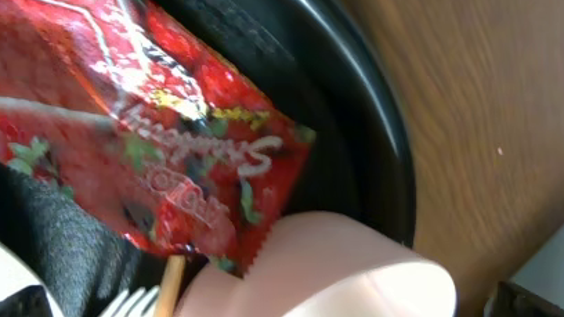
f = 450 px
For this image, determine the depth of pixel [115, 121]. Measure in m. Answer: 0.110 m
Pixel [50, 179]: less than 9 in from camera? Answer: yes
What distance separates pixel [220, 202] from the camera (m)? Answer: 0.137 m
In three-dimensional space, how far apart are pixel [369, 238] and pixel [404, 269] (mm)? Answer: 16 mm
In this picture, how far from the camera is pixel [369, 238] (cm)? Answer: 15.9 cm
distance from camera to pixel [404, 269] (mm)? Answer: 159 mm
